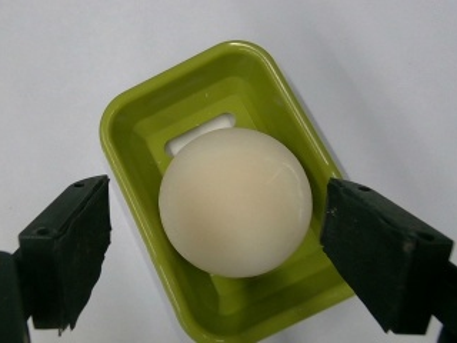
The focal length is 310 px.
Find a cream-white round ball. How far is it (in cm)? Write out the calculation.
Location: (234, 196)
Endpoints: (159, 202), (310, 202)
Span in the image = 310 - 159 = 151 px
Real span ≈ 6.4 cm
Distance = focal length * real span / span in the image = 310 * 6.4 / 151 = 13.1 cm
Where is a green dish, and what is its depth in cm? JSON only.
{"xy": [229, 82], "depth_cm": 16.9}
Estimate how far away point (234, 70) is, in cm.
16.2
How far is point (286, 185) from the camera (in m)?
0.128
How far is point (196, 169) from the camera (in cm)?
13.5
